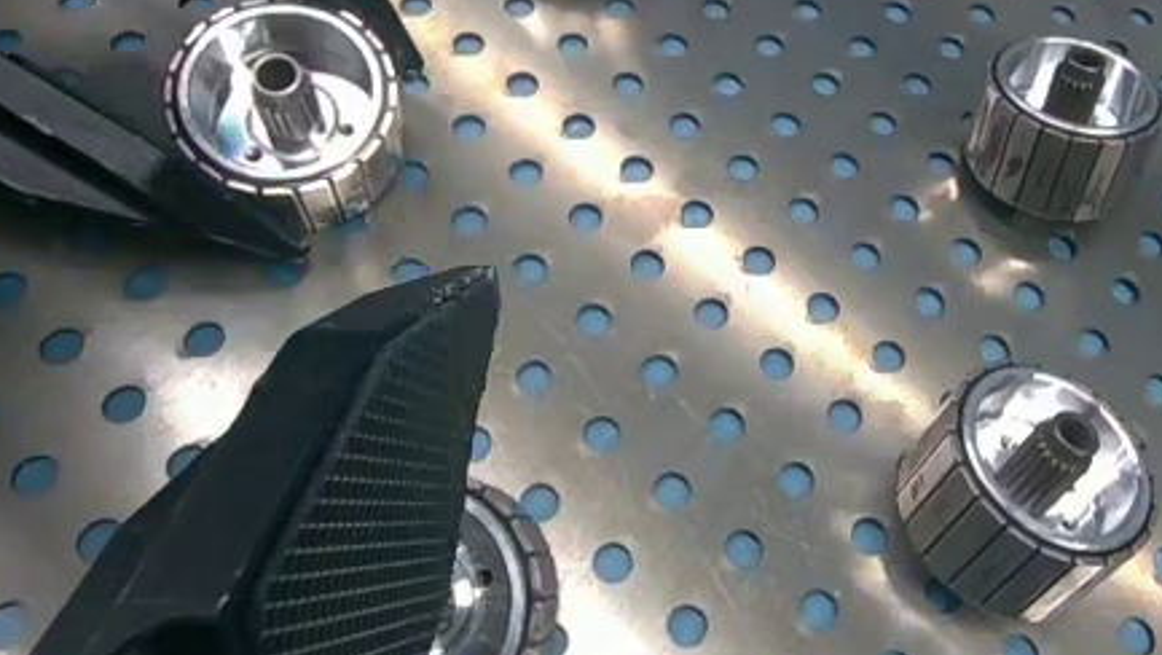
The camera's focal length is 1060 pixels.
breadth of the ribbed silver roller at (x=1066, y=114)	3.5 centimeters
